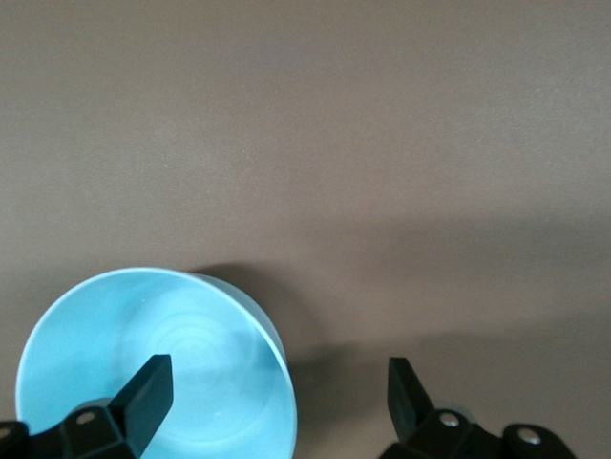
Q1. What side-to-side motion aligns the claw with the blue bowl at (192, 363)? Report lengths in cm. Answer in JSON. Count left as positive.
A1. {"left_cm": 4.9}

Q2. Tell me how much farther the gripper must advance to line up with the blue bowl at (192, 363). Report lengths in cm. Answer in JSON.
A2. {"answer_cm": 2.5}

